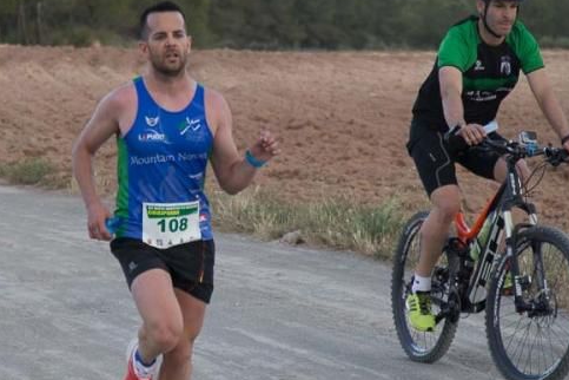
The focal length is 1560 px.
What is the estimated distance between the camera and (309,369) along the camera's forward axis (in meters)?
8.39

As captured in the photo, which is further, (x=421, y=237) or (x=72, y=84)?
(x=72, y=84)

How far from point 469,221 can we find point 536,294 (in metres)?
6.89

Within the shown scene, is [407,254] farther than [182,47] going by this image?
Yes

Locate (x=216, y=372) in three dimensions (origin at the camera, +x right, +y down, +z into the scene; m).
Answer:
(-0.37, 0.97, 8.31)

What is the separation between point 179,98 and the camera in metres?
6.34

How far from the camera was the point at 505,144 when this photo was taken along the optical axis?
317 inches

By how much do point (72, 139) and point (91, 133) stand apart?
21.0 metres

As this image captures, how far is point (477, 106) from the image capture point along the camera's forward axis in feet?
27.7

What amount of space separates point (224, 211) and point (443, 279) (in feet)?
21.8

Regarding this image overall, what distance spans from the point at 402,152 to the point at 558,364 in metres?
17.7

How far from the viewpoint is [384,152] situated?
25.4 meters

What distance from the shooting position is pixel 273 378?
8.19m

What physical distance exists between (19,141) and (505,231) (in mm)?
19354

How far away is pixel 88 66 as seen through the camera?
56.0 m

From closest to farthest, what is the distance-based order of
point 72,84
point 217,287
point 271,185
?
point 217,287 < point 271,185 < point 72,84

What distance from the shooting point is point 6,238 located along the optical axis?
44.7ft

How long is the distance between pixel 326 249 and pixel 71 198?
15.6 feet

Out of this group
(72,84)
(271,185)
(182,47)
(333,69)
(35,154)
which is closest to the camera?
(182,47)

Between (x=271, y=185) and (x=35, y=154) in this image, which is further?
(x=35, y=154)

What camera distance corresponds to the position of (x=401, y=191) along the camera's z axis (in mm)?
18844

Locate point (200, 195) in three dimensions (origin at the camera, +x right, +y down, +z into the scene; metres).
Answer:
(-0.35, 0.02, 6.45)

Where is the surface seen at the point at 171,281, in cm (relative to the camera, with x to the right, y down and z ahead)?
(-46, 37, 629)
